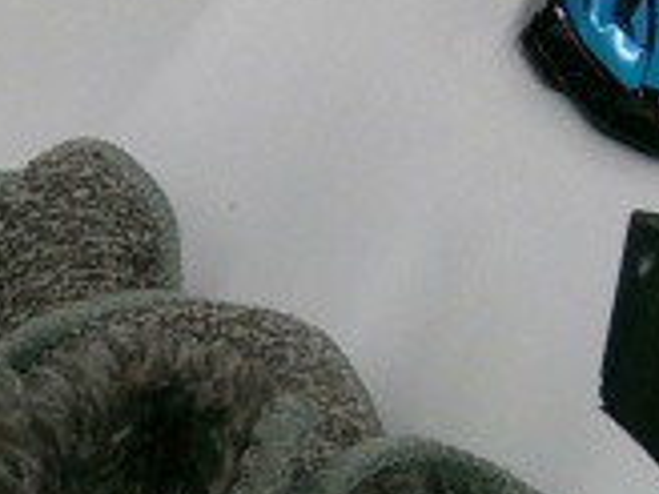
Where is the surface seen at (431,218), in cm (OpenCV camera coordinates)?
(2.2, -0.7, 20.2)

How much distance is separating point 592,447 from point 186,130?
0.361ft

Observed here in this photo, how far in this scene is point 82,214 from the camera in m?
0.16

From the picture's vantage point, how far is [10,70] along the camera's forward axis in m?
0.21

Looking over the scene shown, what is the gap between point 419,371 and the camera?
0.609 feet

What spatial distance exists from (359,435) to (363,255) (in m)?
0.07

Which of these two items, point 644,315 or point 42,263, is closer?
point 644,315

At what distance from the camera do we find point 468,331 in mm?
191

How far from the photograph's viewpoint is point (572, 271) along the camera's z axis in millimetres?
199

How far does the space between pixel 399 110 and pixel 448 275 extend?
1.73 inches

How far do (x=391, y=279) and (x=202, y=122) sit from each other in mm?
58

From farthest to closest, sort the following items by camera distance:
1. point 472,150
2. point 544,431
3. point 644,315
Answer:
point 472,150 > point 544,431 > point 644,315

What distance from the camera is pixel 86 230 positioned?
16.1 centimetres

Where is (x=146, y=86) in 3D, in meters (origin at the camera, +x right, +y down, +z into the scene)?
(-0.045, -0.040, 0.211)

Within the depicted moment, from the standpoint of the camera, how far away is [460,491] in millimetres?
142

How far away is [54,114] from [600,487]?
143mm

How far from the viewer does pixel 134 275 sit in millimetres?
162

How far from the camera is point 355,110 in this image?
21.3 cm

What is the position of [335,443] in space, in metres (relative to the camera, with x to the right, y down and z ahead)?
(0.000, 0.027, 0.123)

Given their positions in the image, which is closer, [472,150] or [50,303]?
[50,303]

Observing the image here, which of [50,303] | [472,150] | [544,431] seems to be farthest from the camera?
[472,150]

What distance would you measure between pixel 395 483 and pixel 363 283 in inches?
2.89

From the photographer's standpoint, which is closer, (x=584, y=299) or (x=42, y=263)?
(x=42, y=263)
